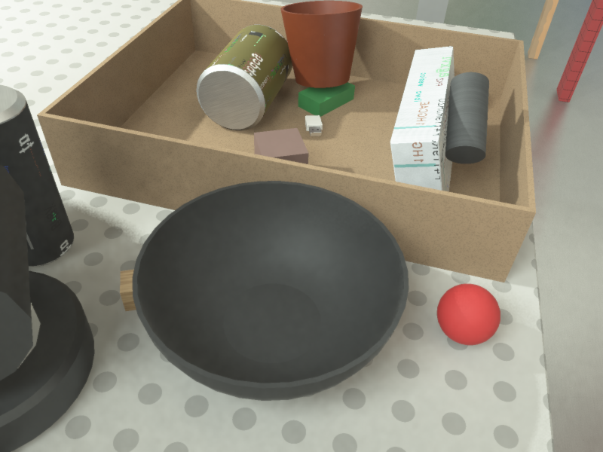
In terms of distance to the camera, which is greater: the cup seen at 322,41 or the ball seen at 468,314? cup
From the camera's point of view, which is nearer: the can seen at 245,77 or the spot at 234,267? spot at 234,267
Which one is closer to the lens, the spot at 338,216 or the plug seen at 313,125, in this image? spot at 338,216
